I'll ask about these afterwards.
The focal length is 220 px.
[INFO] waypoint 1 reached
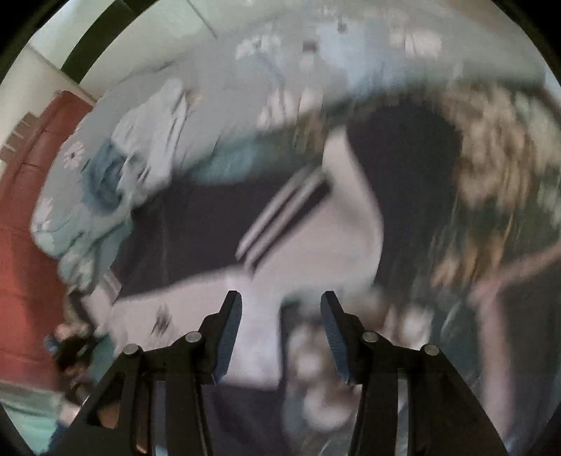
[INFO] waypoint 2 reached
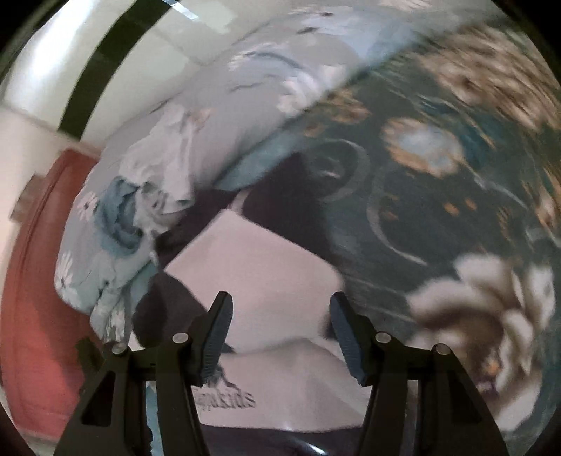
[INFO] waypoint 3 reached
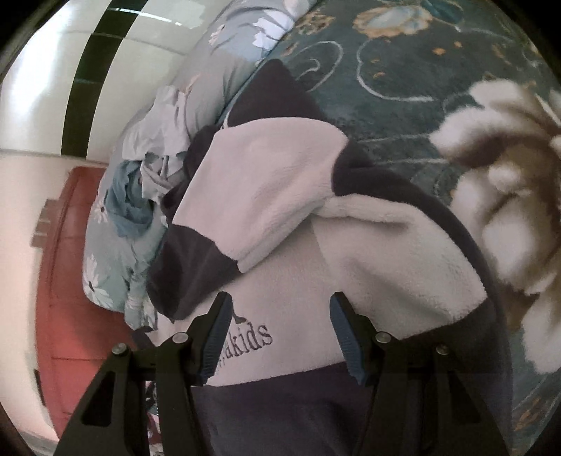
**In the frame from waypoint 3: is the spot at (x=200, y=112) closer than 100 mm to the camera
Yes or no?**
no

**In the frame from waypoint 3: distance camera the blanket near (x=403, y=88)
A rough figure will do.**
approximately 99 mm

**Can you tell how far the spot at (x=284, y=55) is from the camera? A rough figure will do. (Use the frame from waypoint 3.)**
approximately 200 mm

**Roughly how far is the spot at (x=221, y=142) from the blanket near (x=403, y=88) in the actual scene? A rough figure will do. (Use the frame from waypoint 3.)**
approximately 170 mm

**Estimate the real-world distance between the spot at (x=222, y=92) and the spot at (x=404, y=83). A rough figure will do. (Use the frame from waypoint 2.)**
approximately 376 mm

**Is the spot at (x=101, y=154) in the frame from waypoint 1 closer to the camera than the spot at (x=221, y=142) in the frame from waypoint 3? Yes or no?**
no

